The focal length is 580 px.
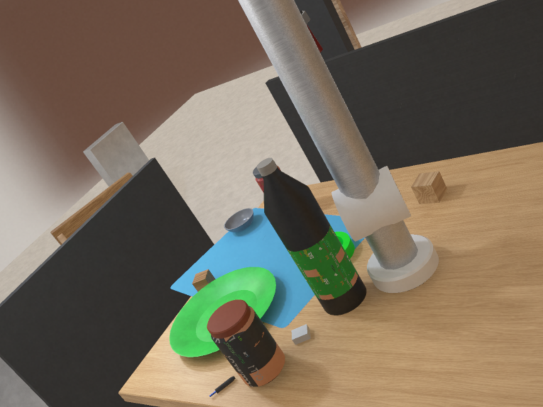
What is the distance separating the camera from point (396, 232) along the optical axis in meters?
0.993

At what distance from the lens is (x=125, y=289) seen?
167.4 cm

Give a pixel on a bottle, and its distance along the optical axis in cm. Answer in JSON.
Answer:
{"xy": [311, 240], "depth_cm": 98.1}

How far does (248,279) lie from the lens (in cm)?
129.1

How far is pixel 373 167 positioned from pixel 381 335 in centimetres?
27.5

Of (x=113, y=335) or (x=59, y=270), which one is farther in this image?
(x=113, y=335)

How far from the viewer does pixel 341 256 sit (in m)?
1.020

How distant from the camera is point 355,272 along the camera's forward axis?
41.45 inches

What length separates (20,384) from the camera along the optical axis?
7.966 feet

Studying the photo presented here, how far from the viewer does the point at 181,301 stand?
1.824 meters

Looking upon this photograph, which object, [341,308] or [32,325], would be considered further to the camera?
[32,325]

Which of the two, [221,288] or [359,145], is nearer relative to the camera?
[359,145]

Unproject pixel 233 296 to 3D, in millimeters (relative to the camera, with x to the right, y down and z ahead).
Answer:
(-82, 204, 1279)

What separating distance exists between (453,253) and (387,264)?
12.0cm

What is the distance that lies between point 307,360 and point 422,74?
821mm

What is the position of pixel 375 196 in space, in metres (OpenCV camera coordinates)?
(0.169, -0.012, 0.956)

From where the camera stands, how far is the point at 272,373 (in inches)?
39.00

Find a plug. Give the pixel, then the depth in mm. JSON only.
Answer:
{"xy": [223, 385], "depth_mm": 1044}

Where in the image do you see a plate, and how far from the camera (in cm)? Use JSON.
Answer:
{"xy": [210, 298], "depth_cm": 131.3}

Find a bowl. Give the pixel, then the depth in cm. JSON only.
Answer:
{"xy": [239, 220], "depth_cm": 157.5}

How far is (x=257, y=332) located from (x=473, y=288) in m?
0.358
